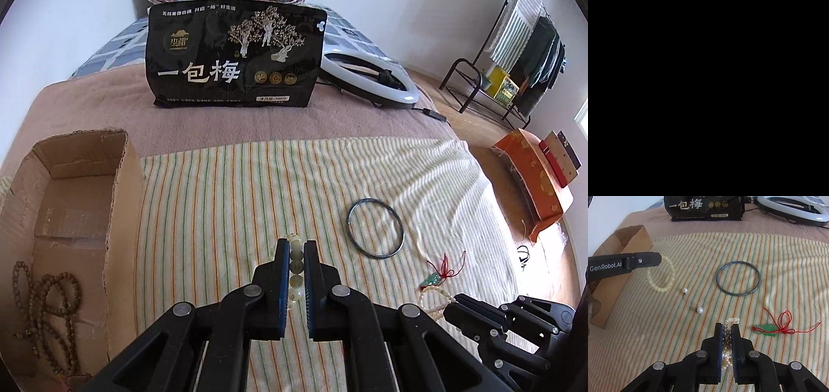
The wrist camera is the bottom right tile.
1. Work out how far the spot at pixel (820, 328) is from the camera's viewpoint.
Around 5.4 in
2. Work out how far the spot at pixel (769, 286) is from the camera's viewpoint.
Around 7.6 in
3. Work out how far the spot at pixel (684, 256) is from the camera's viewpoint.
Around 10.7 in
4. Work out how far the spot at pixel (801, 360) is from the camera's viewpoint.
Around 5.0 in
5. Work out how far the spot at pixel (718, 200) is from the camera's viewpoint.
Around 11.5 in
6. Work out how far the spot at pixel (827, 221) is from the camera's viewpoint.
Around 9.6 in
